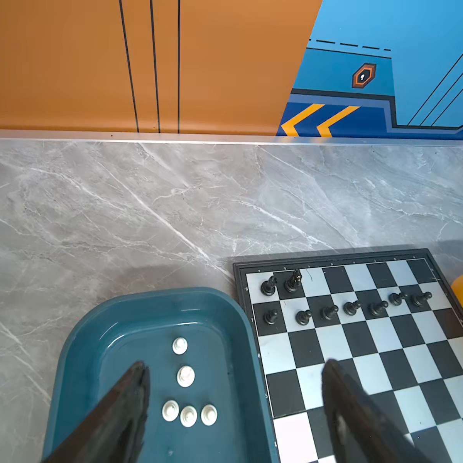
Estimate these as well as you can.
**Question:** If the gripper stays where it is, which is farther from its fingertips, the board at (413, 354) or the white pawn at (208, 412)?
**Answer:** the board

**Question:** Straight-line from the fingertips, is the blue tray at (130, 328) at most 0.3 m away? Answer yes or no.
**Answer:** yes

